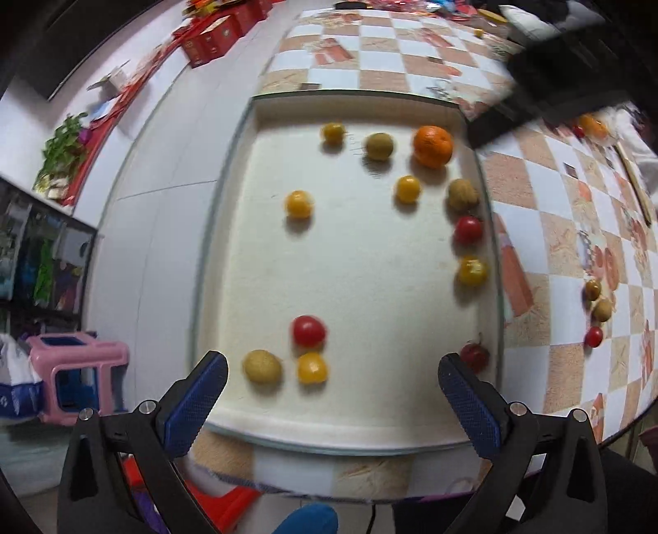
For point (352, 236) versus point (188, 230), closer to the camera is point (352, 236).
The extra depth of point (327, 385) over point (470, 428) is four inches.
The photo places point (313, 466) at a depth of six inches.
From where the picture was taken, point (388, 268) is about seven inches away.
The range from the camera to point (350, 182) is eight inches.
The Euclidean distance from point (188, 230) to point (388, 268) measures thirty-seven inches.
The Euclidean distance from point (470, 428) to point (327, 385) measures five inches.
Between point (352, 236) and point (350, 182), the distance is two inches.
